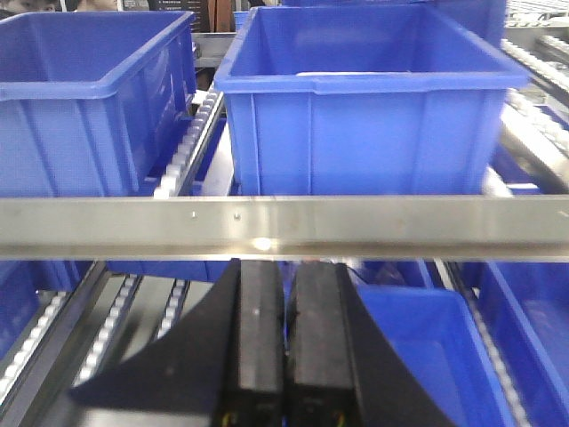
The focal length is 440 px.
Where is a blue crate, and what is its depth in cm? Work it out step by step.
Position in the image: (405, 122)
Endpoints: (226, 100), (503, 98)
Apparent size = √((503 − 226)² + (100 − 98)²) = 277 px
True size ≈ 31.7 cm
Distance from the camera = focal length × true size ÷ apparent size = 440 × 31.7 ÷ 277 = 50.4 cm
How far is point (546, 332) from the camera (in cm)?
103.1
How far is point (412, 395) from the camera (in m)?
0.071
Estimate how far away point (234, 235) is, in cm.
58.3
